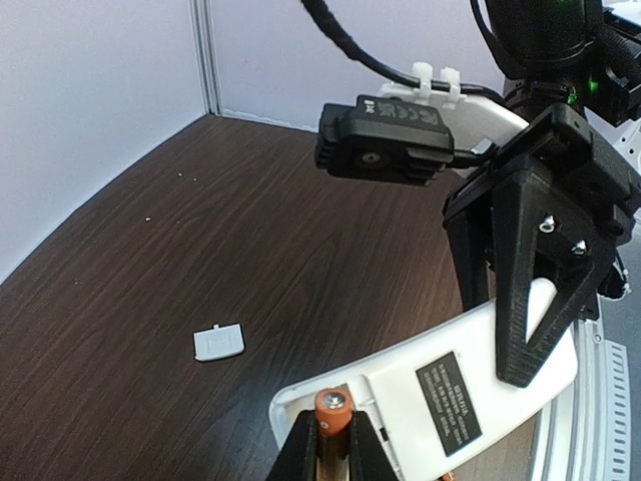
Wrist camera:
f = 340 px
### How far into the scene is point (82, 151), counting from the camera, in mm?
around 457 mm

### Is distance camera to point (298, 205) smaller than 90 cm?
yes

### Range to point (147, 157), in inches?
around 22.2 in

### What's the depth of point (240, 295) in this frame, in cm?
around 35.7 cm

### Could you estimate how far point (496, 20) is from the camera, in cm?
around 13.1 cm

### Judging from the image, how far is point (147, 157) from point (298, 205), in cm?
around 34.0 cm

